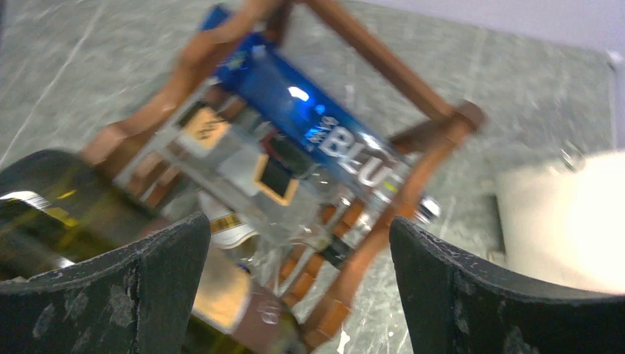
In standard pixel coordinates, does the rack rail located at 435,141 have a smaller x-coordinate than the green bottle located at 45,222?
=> no
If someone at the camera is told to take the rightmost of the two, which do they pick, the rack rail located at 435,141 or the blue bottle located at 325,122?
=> the rack rail
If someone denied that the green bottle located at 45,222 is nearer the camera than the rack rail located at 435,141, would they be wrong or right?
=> wrong
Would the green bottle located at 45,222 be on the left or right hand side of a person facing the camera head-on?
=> right
